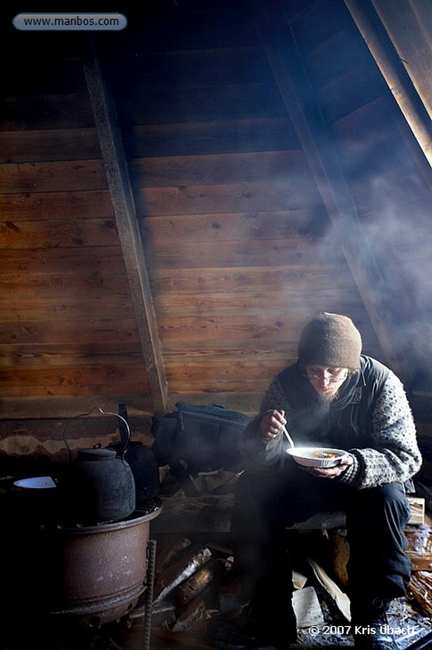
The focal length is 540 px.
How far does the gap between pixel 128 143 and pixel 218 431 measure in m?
1.49

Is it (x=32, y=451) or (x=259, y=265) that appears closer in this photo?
(x=259, y=265)

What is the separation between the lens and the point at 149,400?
3.49 m

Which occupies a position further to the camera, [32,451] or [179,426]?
[32,451]

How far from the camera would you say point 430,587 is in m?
2.16

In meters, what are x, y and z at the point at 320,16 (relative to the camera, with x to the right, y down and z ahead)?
(0.39, -1.14, 2.01)

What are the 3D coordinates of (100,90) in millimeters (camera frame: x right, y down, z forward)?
(-445, -906, 2090)

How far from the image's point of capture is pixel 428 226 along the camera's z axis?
2.49 meters

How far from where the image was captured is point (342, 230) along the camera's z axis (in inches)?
101

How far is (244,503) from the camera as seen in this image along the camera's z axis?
214cm

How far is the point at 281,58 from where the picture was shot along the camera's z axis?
2109 millimetres

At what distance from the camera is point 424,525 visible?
7.87ft

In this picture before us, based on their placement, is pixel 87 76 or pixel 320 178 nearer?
pixel 87 76

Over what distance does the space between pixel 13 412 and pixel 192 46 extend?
2.48 m

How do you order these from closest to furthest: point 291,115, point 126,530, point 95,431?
1. point 126,530
2. point 291,115
3. point 95,431

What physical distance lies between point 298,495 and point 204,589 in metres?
0.66

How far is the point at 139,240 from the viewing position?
2760 millimetres

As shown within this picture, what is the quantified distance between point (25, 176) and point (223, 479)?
1.79 metres

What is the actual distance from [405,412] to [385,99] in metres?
1.15

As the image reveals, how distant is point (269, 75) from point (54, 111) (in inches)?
37.0

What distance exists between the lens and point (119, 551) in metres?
1.84

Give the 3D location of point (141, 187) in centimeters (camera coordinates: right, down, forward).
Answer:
(-36, -67, 263)

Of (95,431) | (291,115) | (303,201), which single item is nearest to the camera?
(291,115)
